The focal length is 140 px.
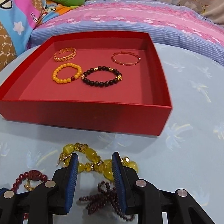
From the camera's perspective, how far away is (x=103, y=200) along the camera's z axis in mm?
113

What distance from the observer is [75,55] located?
0.302 meters

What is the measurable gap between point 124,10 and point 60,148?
2.310ft

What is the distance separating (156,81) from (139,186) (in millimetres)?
158

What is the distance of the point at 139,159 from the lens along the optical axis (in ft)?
0.474

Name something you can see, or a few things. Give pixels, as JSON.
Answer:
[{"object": "yellow bracelet", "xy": [91, 160]}]

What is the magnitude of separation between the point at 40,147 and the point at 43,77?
0.523ft

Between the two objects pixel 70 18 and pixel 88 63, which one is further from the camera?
pixel 70 18

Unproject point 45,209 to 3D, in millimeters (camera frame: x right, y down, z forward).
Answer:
(-31, 47, 50)

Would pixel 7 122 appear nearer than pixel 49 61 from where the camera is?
Yes

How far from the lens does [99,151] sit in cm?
15.2

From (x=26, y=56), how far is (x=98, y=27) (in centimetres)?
24.5

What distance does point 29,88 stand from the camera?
0.232m

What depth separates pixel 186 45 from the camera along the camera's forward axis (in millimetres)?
351

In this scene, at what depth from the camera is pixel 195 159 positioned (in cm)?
13.9

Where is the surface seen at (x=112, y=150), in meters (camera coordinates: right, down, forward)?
(0.001, 0.043, 0.152)

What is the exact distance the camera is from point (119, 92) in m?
0.211

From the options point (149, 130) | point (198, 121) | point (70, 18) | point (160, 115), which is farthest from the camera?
point (70, 18)
